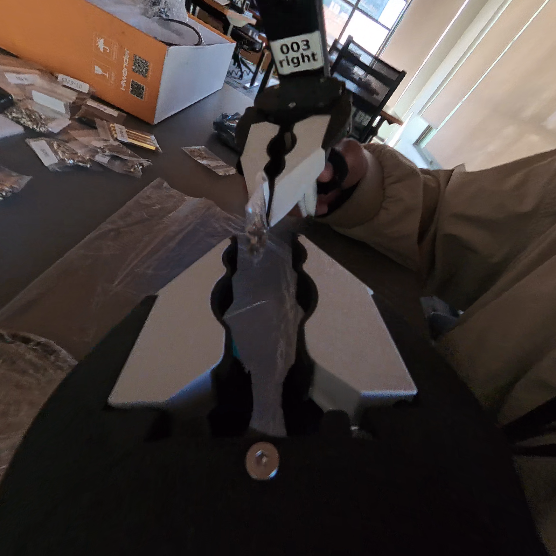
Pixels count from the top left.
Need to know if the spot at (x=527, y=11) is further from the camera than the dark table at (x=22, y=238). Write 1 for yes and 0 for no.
1
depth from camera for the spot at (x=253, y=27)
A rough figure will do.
2.9 metres
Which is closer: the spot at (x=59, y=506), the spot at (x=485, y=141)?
the spot at (x=59, y=506)
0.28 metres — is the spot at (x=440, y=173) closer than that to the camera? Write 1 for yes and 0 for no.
0
